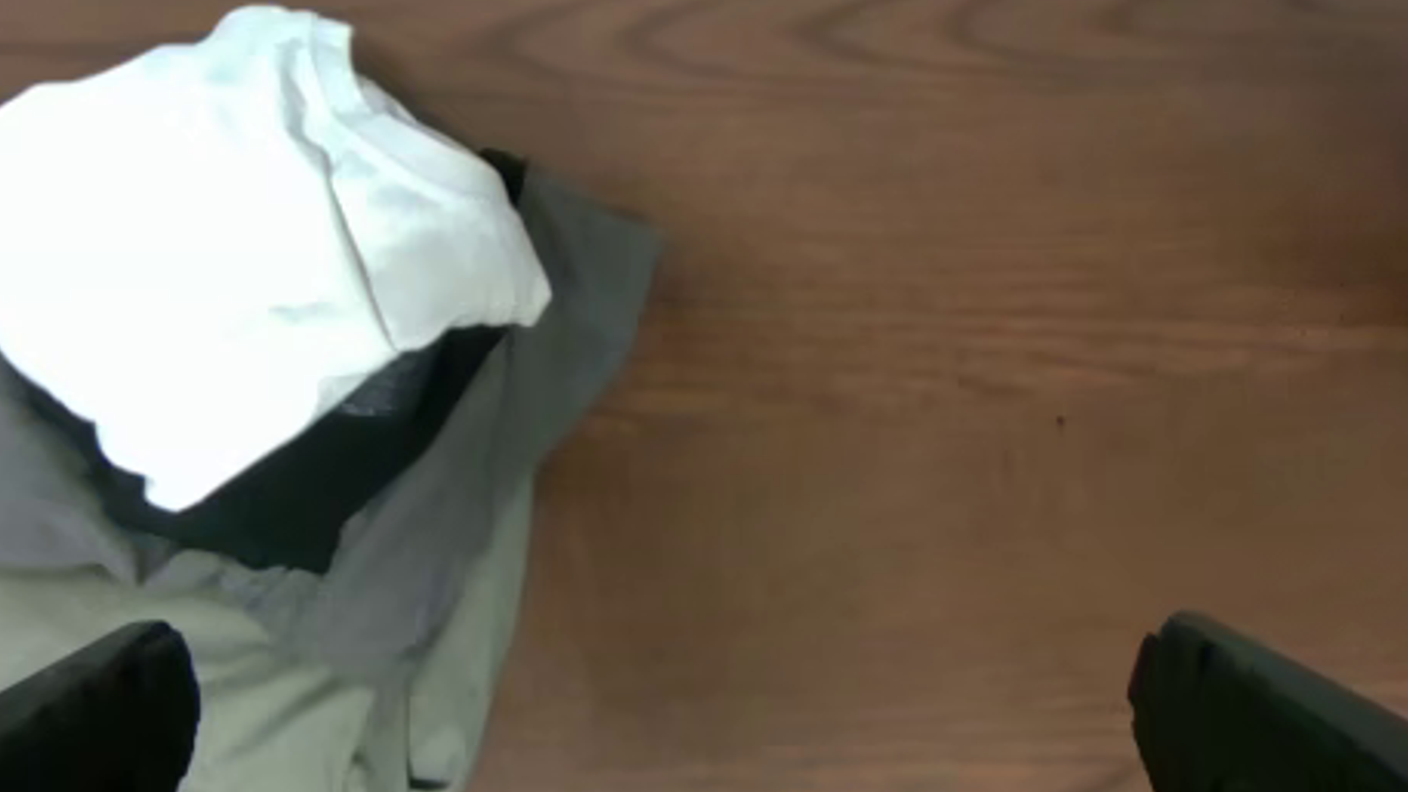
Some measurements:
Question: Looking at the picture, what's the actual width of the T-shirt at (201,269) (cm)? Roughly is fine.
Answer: 18 cm.

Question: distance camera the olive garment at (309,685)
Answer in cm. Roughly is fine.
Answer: 40 cm.

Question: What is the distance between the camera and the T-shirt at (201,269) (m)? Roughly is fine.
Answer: 0.37 m.

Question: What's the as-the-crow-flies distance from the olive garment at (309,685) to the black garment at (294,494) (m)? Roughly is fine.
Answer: 0.08 m.

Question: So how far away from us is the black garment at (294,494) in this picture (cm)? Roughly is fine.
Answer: 39 cm.

